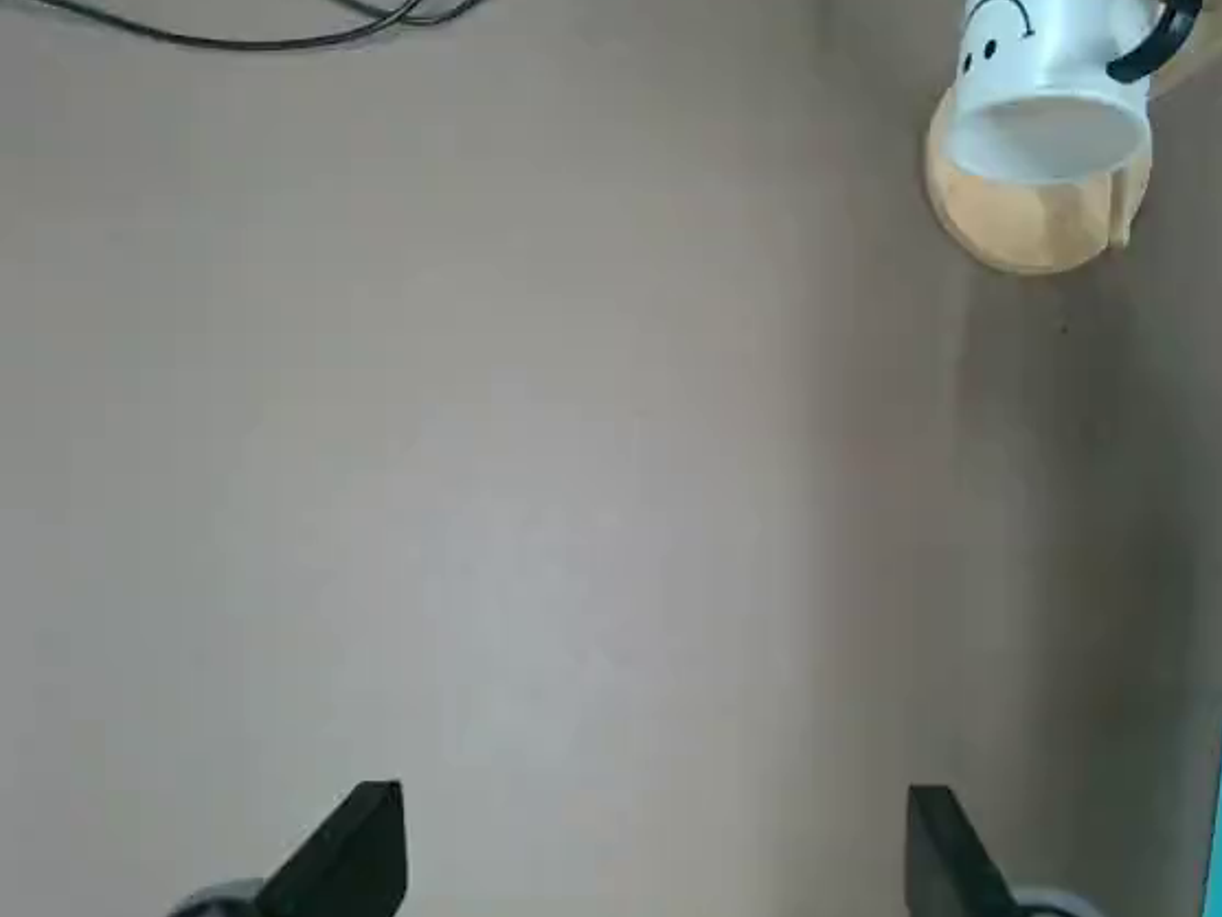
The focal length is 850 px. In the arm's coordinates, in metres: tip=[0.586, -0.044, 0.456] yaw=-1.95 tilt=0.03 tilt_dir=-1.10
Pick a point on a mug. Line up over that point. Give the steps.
Mug: pixel (1060, 58)
Going straight down, the gripper lands at: (692, 525)
Offset right in the image ≈ 0.166 m
Offset up in the image ≈ 0.227 m
Image right, in the arm's axes = (cos(yaw), sin(yaw)) = (cos(-1.95), sin(-1.95)) = (-0.370, -0.929)
Image up, in the arm's axes = (-sin(yaw), cos(yaw)) = (0.929, -0.370)
Move = offset right × image right + offset up × image up = 0.166 × (-0.370, -0.929) + 0.227 × (0.929, -0.370) = (0.149, -0.238) m
Goal = tip + move = (0.586, -0.044) + (0.149, -0.238) = (0.735, -0.282) m
Distance to move = √(0.149² + (-0.238)²) = 0.281 m
Lined up already (within 0.02 m)? 0.281 ≥ 0.02, so no
